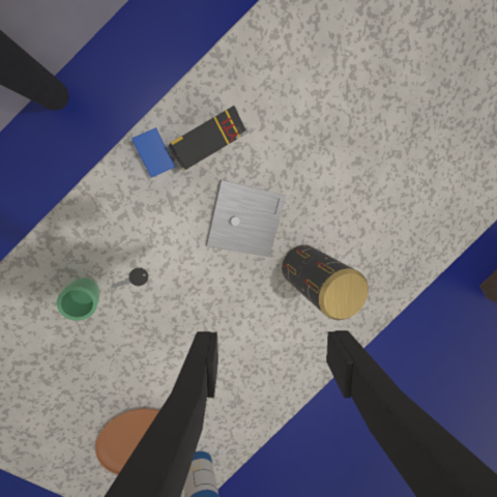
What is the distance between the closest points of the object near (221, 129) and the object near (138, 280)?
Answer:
5.7 inches
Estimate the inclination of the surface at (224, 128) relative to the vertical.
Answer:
90 deg
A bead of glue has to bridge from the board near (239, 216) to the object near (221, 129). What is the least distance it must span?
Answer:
1.4 inches
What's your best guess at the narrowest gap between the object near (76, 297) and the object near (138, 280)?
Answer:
0.6 inches
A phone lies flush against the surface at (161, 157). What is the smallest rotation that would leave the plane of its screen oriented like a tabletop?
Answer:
0 deg
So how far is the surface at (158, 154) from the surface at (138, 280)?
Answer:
6.7 inches
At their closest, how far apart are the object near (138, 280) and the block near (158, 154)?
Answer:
4.8 inches
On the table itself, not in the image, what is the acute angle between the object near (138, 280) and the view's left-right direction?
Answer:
32 deg
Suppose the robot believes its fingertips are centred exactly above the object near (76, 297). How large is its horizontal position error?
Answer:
6.9 inches
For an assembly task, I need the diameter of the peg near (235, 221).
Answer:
0.5 inches
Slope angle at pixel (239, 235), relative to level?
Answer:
0 deg
